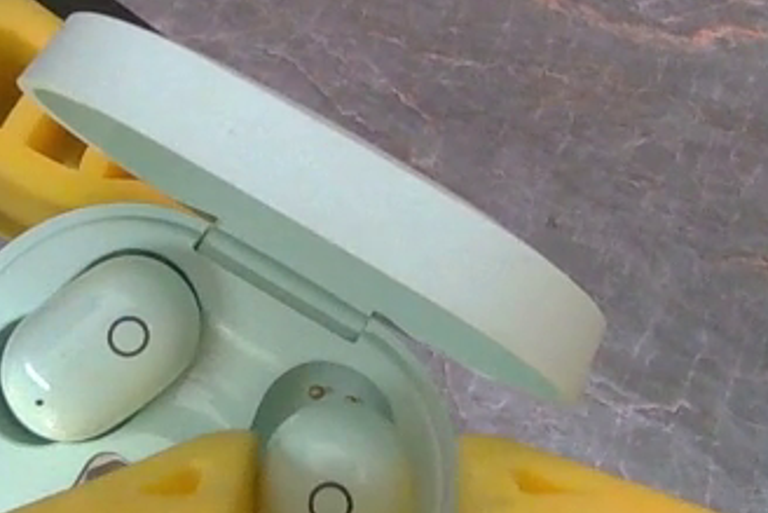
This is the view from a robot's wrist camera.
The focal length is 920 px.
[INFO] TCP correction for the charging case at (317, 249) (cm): left by 0, up by 3
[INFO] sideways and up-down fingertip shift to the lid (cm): left by 1, up by 4
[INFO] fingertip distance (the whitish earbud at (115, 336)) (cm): 3
